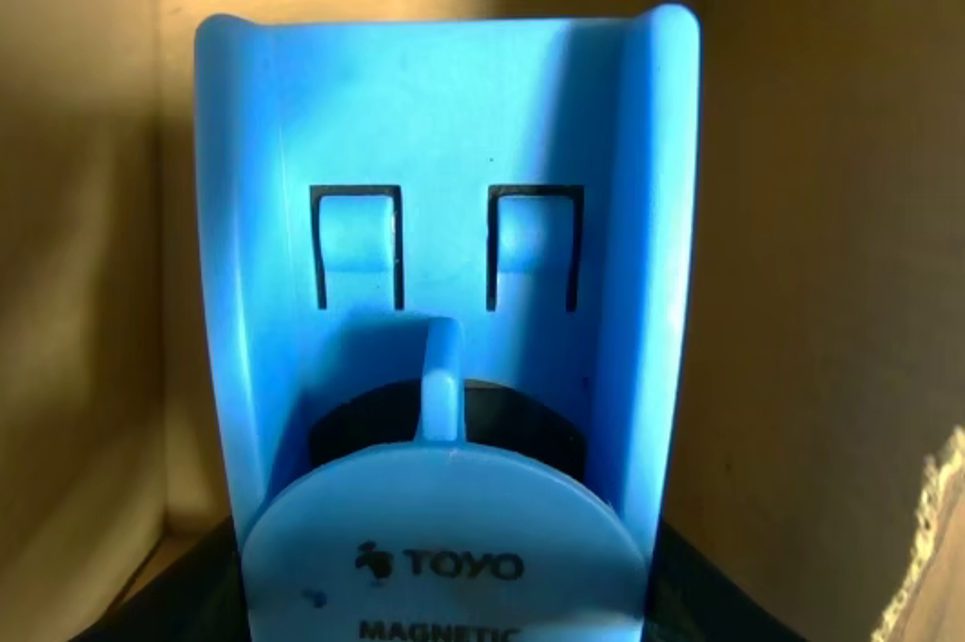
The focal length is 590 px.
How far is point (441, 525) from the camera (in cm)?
6.7
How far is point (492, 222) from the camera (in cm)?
7.4
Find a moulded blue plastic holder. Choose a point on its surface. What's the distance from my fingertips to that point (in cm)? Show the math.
Where the fingertips would meet: at (426, 536), depth ≈ 9.5 cm
Moulded blue plastic holder: at (447, 162), depth ≈ 7.2 cm
Ahead = object depth − fingertip depth = 7.2 − 9.5 = -2.3 cm
Right of the fingertips ≈ 0.3 cm
Down from the fingertips ≈ -5.4 cm
Total distance = √(ahead² + right² + down²) = √((-2.3)² + 0.3² + (-5.4)²) = 5.9 cm
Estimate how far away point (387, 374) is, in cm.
8.1
